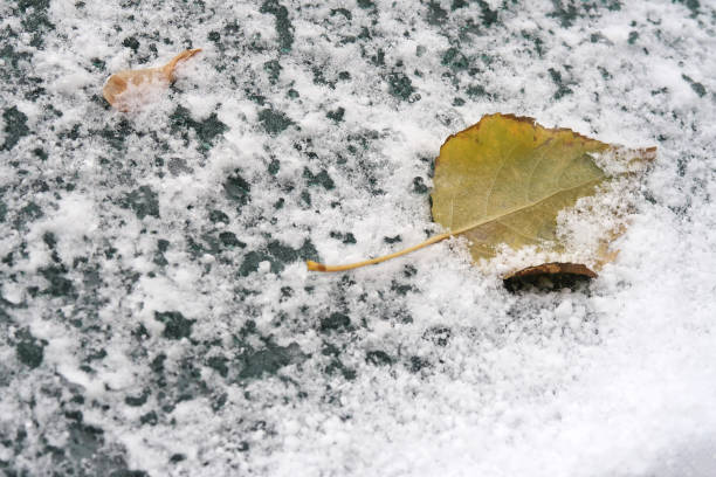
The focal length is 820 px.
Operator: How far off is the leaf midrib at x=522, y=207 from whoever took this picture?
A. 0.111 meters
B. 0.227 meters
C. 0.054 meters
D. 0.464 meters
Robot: B
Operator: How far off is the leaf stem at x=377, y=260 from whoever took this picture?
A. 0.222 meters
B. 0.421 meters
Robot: A
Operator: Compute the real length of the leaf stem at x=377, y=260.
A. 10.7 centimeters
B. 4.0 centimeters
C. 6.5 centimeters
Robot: B
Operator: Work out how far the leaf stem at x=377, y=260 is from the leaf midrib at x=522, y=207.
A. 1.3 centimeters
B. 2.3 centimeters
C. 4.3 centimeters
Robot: C
